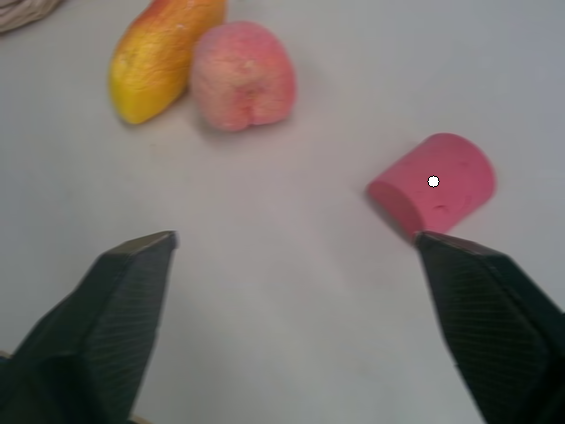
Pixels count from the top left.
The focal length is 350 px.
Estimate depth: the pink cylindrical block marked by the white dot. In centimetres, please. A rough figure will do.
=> about 18 centimetres
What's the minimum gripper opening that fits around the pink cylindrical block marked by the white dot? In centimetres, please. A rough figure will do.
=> about 6 centimetres
